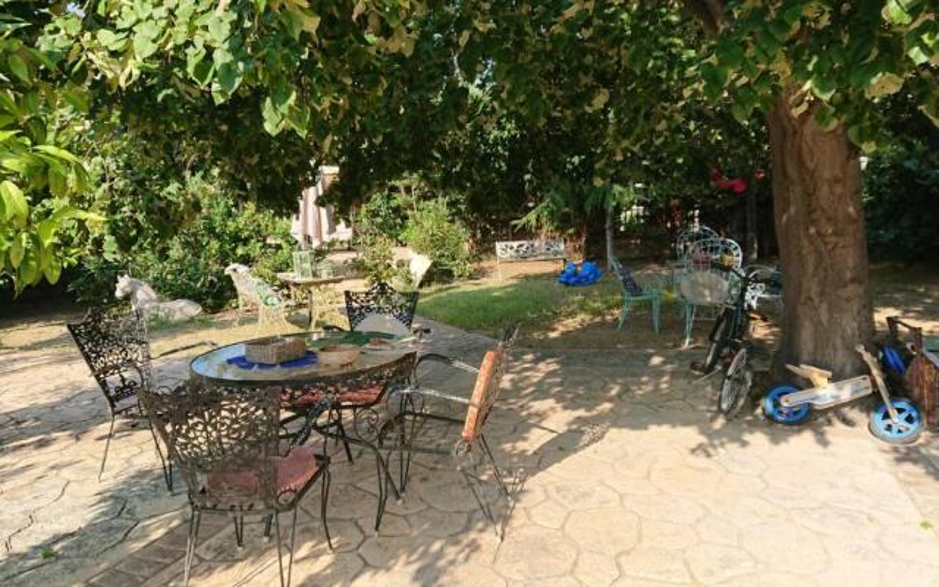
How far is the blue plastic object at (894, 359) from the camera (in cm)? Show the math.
Edges: (894, 347), (894, 374)
True size ≈ 19.5 cm
Size in the image = 374 - 347 = 27 px
Focal length ≈ 620 px
Distance from the camera = focal length × true size / size in the image = 620 × 19.5 / 27 = 447.8 cm
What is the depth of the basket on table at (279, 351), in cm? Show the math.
Edges: (244, 352), (307, 347)
True size ≈ 40.4 cm
Size in the image = √((307 - 244)² + (352 - 347)²) = 63 px
Distance from the camera = focal length × true size / size in the image = 620 × 40.4 / 63 = 397.6 cm
